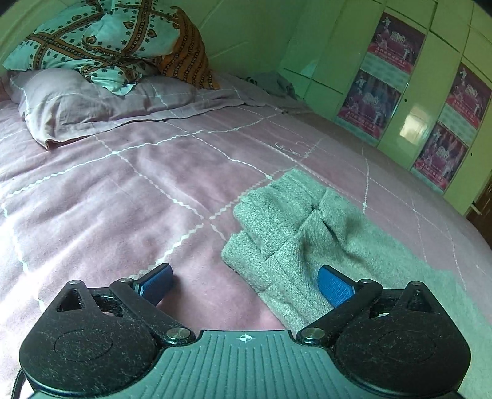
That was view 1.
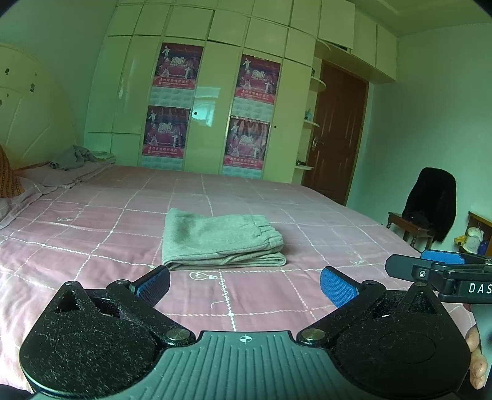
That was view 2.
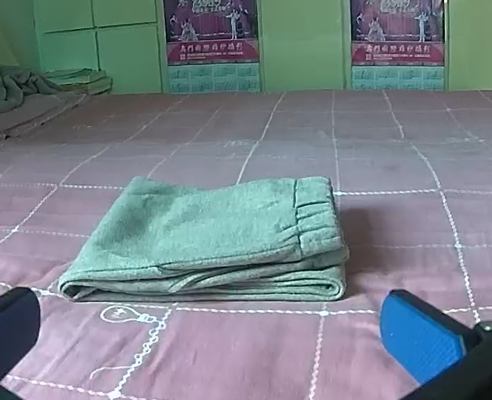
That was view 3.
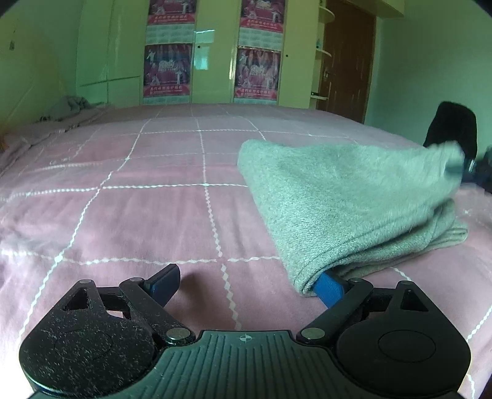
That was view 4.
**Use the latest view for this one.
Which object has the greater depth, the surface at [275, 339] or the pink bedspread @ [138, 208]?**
The pink bedspread @ [138, 208].

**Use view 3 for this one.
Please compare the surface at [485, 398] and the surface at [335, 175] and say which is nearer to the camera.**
The surface at [485, 398].

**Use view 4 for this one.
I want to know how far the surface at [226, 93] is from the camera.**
Approximately 200.2 cm.

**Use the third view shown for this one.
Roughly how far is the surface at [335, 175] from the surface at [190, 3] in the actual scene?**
Approximately 135.8 cm.

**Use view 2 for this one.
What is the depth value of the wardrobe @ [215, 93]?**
Approximately 214.6 cm.

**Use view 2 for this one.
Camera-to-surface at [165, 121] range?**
Approximately 220.7 cm.

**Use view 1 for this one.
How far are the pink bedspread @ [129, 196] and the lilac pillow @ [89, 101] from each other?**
Approximately 25.0 cm.

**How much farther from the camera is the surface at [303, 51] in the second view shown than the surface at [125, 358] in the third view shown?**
173.3 cm.

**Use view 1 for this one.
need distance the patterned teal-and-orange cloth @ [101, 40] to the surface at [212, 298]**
Approximately 53.6 cm.

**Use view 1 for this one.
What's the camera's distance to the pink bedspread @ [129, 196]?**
Approximately 20.5 cm.

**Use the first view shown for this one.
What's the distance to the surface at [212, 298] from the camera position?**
Approximately 15.5 cm.

